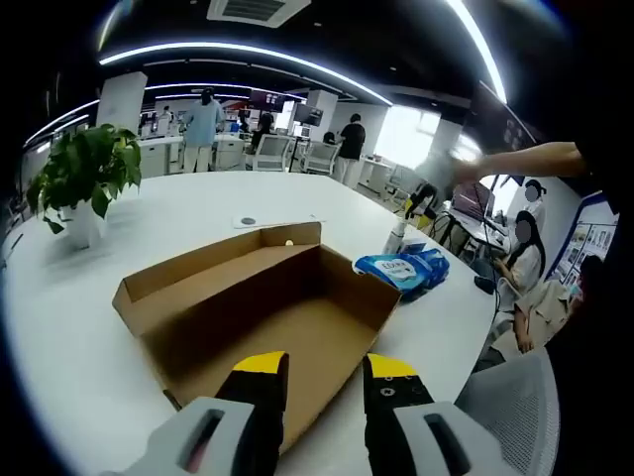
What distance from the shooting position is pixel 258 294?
27.3cm

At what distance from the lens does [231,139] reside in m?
2.35

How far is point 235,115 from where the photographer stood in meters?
4.40

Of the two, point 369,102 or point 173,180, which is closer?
point 173,180

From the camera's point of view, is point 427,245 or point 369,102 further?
point 369,102

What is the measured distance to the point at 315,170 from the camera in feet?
10.08

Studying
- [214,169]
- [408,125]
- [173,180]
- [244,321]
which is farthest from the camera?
[408,125]

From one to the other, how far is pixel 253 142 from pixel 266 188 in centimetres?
201.3

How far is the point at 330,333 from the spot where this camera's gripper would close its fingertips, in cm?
18.6

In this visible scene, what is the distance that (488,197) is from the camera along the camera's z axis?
93.6 centimetres

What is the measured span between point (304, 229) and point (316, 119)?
3.55 m

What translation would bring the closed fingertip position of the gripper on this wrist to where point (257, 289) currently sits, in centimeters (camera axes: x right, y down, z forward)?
(-9.0, -0.9, 14.4)

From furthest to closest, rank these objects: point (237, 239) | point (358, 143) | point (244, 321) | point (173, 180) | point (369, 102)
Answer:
point (369, 102) > point (358, 143) > point (173, 180) > point (237, 239) > point (244, 321)

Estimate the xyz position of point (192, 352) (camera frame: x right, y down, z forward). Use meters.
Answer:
(-0.170, 0.119, 0.206)

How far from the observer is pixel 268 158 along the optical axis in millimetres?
2383

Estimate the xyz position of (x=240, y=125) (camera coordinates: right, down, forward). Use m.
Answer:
(-2.048, -3.165, 3.926)

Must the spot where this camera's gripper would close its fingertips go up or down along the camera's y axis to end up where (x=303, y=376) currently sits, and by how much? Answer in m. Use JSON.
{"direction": "down", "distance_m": 0.097}

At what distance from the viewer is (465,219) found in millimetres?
916

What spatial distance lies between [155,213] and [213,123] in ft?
7.30

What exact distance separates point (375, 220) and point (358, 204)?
157mm

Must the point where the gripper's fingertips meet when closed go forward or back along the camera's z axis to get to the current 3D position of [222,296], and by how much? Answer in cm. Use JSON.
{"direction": "forward", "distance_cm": 10.2}

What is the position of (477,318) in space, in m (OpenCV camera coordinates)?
(0.394, 0.157, 0.422)

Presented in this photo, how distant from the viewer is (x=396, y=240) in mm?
493

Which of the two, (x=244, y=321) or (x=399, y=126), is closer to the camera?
(x=244, y=321)

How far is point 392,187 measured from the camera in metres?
4.01

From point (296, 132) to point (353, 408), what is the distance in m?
3.83

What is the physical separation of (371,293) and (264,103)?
10.569 feet
